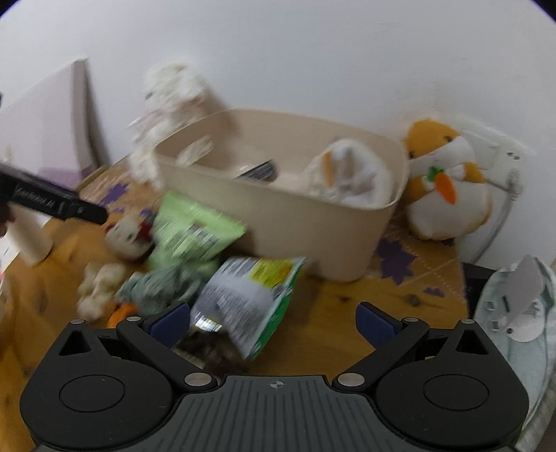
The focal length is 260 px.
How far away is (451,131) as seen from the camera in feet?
0.893

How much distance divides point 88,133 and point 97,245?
1.555 ft

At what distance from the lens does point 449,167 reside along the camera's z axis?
26.9 centimetres

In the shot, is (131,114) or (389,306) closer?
(389,306)

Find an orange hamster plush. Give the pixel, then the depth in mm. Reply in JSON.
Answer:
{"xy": [448, 181], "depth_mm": 273}

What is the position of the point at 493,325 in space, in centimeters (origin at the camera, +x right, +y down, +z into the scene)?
(33.4, 11.5, 28.4)

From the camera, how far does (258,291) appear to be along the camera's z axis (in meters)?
0.219

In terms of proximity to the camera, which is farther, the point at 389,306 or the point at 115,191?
the point at 115,191

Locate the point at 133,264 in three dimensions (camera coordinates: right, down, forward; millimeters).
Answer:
(-188, 18, 312)

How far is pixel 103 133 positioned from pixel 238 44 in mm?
465

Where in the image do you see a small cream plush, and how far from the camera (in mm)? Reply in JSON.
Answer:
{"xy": [99, 288], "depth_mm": 238}

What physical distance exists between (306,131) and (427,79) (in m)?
0.209

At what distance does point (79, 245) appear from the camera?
0.346 m

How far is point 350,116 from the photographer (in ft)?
1.163

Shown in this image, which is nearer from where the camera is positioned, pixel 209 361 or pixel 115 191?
pixel 209 361

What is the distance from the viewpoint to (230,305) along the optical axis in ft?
0.701

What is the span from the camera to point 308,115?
378 millimetres

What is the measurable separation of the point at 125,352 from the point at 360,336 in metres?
0.228

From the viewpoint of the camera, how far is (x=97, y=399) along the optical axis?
4.4 centimetres
